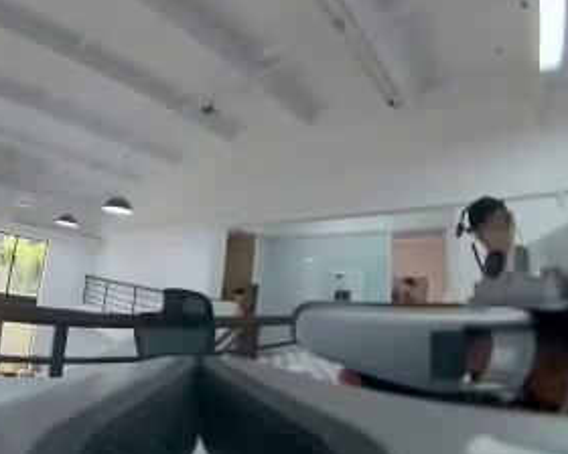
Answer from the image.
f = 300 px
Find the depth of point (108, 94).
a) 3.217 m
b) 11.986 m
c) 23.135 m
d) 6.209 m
a) 3.217 m
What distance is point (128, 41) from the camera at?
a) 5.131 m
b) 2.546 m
b) 2.546 m
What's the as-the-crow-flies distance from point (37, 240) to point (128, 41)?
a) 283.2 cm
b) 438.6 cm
b) 438.6 cm
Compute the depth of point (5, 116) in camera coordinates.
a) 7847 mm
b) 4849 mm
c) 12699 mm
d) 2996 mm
d) 2996 mm
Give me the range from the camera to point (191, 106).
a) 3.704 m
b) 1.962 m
a) 3.704 m
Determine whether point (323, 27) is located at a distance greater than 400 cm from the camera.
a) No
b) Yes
a) No
